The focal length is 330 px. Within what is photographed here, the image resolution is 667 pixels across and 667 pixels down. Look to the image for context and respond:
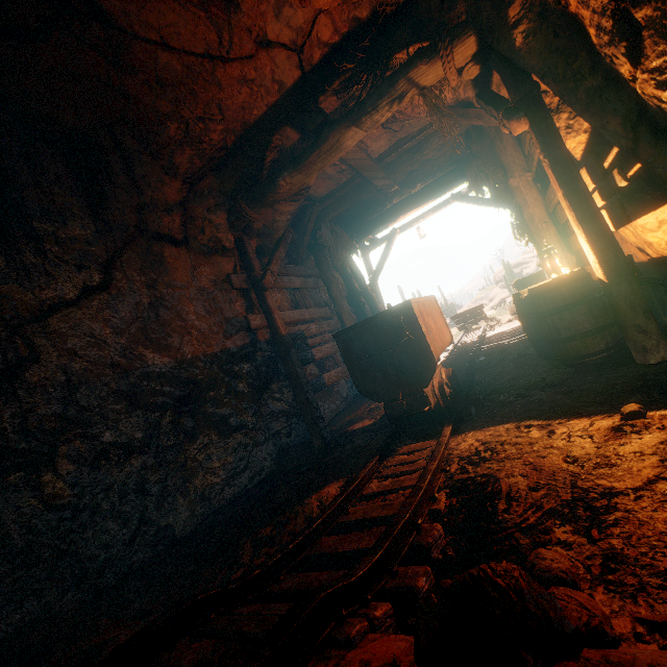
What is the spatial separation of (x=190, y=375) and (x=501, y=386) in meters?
4.27

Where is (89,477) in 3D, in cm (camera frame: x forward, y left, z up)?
(319, 234, -138)

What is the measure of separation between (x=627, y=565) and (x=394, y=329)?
250 centimetres

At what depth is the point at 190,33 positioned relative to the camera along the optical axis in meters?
3.04

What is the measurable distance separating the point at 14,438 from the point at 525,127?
5.63 meters

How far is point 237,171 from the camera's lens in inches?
195

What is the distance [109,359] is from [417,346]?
343cm

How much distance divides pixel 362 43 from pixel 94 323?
4234 mm

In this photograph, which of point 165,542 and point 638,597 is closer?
point 638,597

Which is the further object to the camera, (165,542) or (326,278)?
(326,278)

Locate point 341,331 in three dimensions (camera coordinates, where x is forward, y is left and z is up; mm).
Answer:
(3906, -92, 18)

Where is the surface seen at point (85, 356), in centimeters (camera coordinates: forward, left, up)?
(353, 262, -25)

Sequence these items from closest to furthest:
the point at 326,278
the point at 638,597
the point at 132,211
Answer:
the point at 638,597, the point at 132,211, the point at 326,278

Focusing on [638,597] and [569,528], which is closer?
[638,597]

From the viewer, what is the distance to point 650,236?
3.78 metres

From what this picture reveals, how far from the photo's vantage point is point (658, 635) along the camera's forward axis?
108 centimetres

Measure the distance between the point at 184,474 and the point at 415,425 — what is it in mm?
2940

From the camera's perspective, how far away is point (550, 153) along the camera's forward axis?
344 cm

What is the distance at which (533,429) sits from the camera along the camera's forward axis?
254 cm

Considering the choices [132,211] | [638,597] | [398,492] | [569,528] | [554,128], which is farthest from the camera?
[132,211]

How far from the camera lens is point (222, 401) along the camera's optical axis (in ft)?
16.1

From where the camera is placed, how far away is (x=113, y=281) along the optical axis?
4051 mm

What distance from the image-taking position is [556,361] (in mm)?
4371
